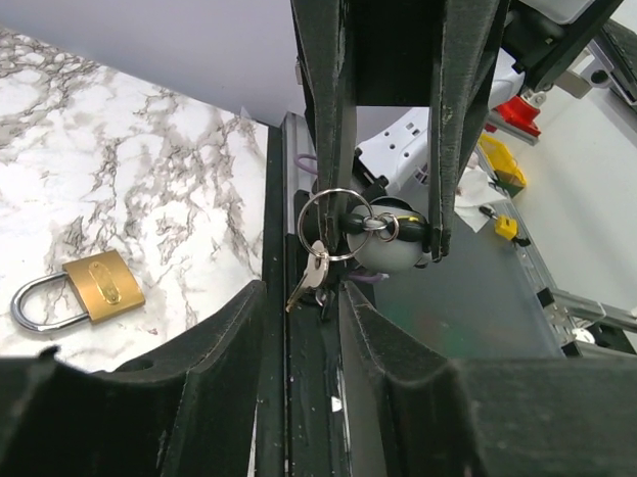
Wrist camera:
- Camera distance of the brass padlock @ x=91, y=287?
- That's 14.5 inches.
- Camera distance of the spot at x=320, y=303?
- That's 19.5 inches.
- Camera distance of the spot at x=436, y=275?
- That's 25.5 inches.
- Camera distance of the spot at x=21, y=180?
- That's 16.6 inches.
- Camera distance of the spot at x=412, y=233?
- That's 4.5 inches.
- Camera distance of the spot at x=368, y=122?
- That's 28.6 inches.
